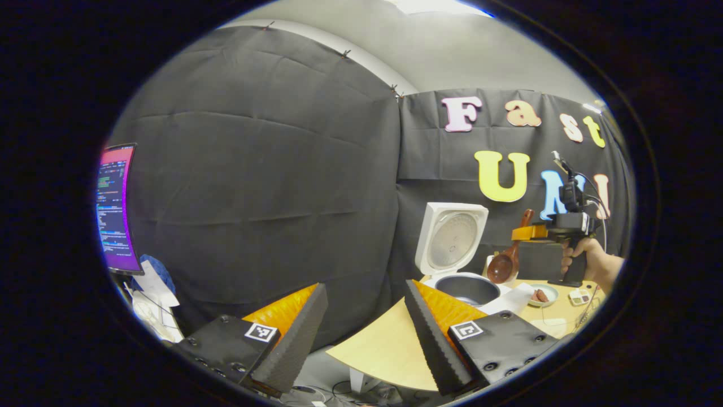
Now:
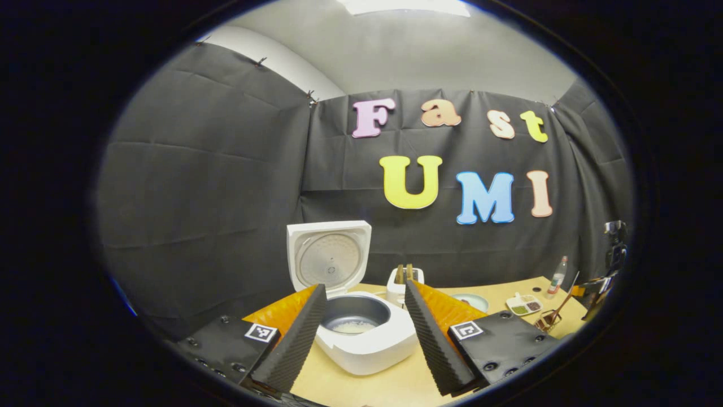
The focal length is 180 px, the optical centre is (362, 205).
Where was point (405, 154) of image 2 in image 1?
[497, 150]
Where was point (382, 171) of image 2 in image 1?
[477, 164]
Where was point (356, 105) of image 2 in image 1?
[444, 101]
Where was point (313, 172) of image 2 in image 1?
[409, 161]
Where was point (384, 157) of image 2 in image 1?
[479, 152]
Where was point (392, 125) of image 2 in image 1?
[482, 122]
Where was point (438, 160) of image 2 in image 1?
[526, 158]
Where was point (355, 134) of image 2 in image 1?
[448, 128]
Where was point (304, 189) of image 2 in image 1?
[400, 177]
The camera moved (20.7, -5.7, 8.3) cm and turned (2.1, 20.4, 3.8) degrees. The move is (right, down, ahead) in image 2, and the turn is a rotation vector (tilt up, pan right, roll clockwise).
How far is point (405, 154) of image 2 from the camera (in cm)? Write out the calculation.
Match in image 1: (497, 150)
Lens distortion: too large to triangulate
Depth: about 102.0 cm
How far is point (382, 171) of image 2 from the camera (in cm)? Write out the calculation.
Match in image 1: (477, 164)
Lens distortion: too large to triangulate
Depth: about 105.4 cm
